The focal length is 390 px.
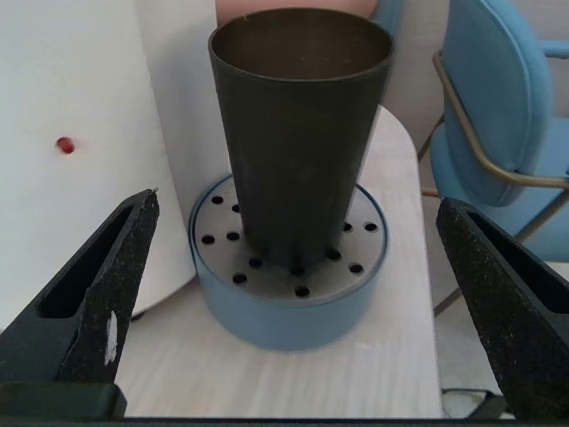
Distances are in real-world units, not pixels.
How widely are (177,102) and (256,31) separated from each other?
5.1 centimetres

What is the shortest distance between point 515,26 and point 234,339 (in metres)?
0.626

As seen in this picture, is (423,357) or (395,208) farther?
(395,208)

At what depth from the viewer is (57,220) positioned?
6.70 inches

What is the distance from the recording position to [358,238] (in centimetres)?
23.2

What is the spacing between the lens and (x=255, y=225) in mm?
208

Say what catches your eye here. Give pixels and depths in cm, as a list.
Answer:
- cup [297, 131]: 15.6 cm

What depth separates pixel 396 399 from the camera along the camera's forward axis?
213 mm

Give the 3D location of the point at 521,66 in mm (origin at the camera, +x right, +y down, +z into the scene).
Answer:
(340, -211, 572)

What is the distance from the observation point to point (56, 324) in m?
0.072

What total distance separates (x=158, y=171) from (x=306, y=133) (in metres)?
0.078

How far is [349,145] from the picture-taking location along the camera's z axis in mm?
172

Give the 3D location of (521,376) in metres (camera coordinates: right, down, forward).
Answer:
(0.049, 0.034, 0.081)

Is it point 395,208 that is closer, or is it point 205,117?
point 205,117

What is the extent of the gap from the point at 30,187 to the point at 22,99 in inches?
1.56

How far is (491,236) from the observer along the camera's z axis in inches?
4.15

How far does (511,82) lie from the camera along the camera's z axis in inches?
23.40
